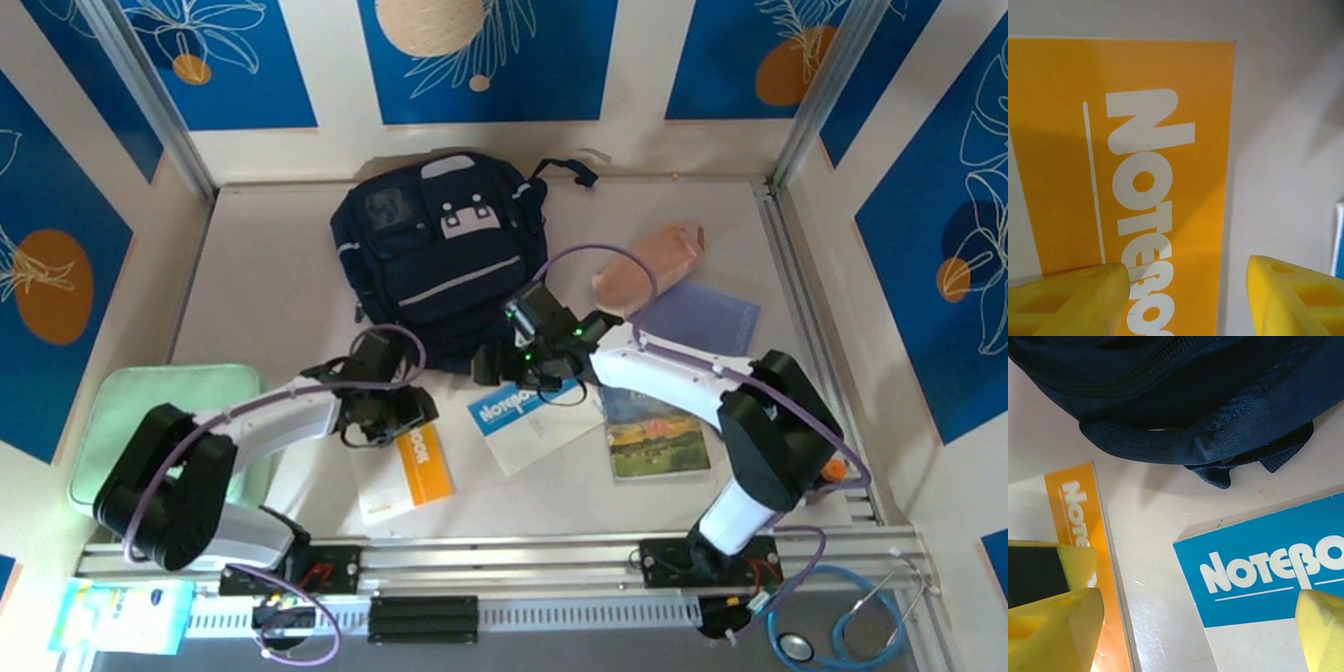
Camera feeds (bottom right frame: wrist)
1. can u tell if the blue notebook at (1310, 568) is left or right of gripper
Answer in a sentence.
To line up with the blue notebook at (1310, 568), the gripper must shift right.
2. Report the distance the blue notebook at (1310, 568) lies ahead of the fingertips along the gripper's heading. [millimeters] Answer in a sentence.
The forward offset of the blue notebook at (1310, 568) from the gripper's fingertips along the gripper's pointing direction is 48 mm.
